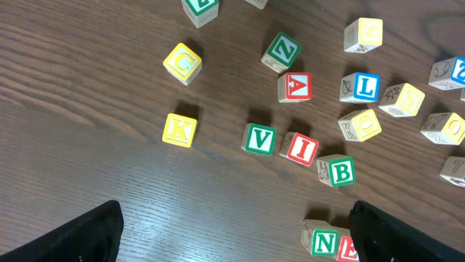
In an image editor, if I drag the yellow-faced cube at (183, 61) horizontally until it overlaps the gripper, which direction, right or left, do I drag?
right
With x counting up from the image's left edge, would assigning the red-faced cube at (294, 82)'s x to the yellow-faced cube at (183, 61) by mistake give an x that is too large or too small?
too large
